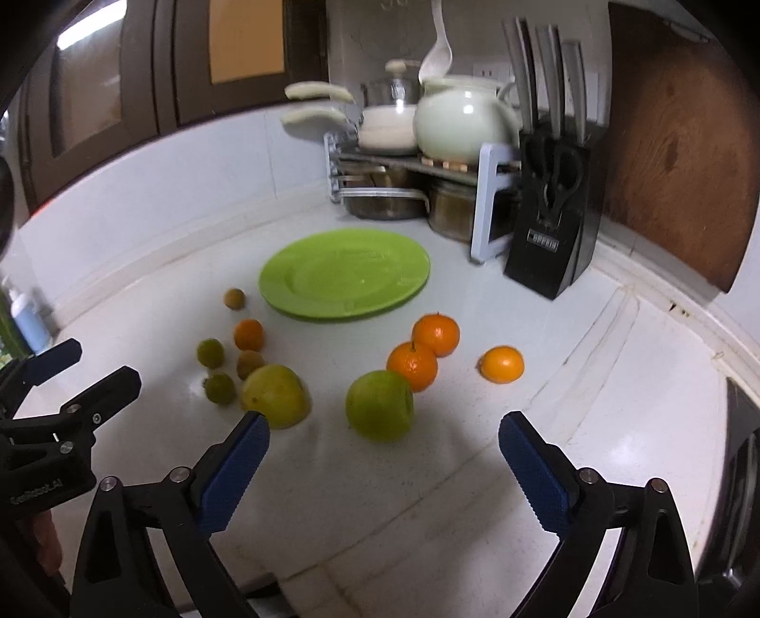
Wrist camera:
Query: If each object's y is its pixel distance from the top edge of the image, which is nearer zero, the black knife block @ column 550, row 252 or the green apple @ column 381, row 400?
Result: The black knife block.
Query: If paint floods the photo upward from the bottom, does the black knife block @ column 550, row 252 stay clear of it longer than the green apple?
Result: Yes.
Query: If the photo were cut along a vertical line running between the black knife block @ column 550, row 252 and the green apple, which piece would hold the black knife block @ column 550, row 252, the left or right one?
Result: Right.
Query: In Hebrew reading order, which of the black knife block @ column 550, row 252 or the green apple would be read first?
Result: The black knife block.
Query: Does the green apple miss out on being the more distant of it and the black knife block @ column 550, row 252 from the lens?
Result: Yes.
